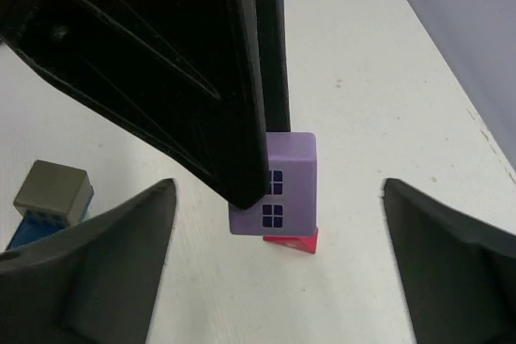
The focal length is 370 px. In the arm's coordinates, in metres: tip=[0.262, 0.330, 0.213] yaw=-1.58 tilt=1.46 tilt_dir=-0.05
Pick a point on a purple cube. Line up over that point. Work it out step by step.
Purple cube: at (287, 212)
Going straight down, the gripper lands at: (281, 178)
Offset right in the picture ~ -0.002 m
Offset up in the picture ~ -0.019 m
Picture right, in the arm's axes = (cos(yaw), sin(yaw)) = (cos(-1.58), sin(-1.58)) = (-0.009, -1.000)
Picture up, in the arm's axes = (-sin(yaw), cos(yaw)) = (1.000, -0.009)
Move = offset right * picture right + offset up * picture up = -0.002 * (-0.009, -1.000) + (-0.019) * (1.000, -0.009) = (-0.019, 0.002) m
Target = tip + move = (0.262, 0.330) + (-0.019, 0.002) = (0.243, 0.332) m
Distance to move = sqrt((-0.019)**2 + 0.002**2) = 0.019 m
Lined up before the move (within 0.02 m)? 0.019 < 0.02, so yes
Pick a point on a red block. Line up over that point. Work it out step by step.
Red block: at (306, 245)
Going straight down, the gripper lands at: (281, 178)
Offset right in the picture ~ 0.101 m
Offset up in the picture ~ 0.044 m (as if seen from straight overhead; perspective puts the point's pixel below the landing spot)
Picture right, in the arm's axes = (cos(yaw), sin(yaw)) = (cos(-1.58), sin(-1.58)) = (-0.009, -1.000)
Picture up, in the arm's axes = (-sin(yaw), cos(yaw)) = (1.000, -0.009)
Move = offset right * picture right + offset up * picture up = 0.101 * (-0.009, -1.000) + 0.044 * (1.000, -0.009) = (0.043, -0.101) m
Target = tip + move = (0.262, 0.330) + (0.043, -0.101) = (0.305, 0.229) m
Distance to move = sqrt(0.043**2 + (-0.101)**2) = 0.110 m
Lined up before the move (within 0.02 m)? 0.110 >= 0.02, so no
